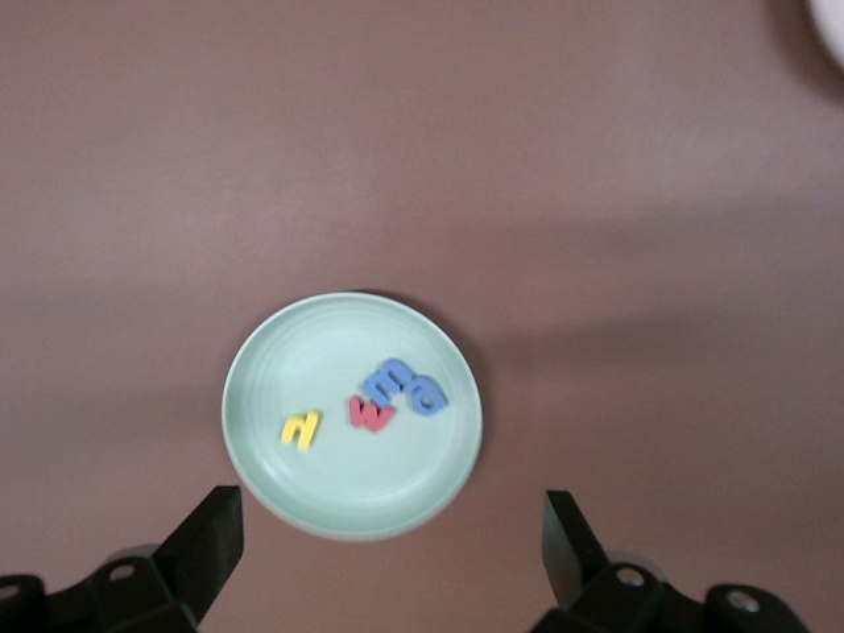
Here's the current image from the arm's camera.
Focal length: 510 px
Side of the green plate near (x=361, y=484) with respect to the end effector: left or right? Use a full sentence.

Measured against the claw, the green plate near (x=361, y=484) lies left.

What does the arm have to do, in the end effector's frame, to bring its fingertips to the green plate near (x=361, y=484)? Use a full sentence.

Move 44 mm to the left, 96 mm down and 254 mm forward.

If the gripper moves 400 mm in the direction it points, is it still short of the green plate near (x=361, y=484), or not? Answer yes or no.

No.

